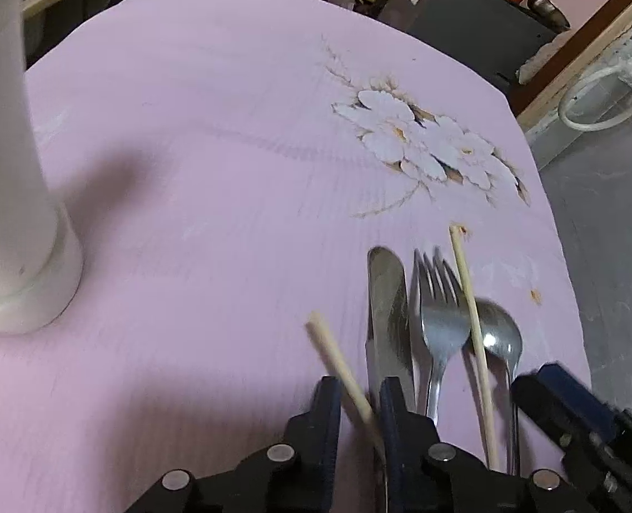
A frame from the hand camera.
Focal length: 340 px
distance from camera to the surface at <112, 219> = 133 mm
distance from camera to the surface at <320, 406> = 97 mm
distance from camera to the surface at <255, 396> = 114 mm
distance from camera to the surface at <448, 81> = 337 mm
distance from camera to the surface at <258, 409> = 112 mm
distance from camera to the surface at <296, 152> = 189 mm
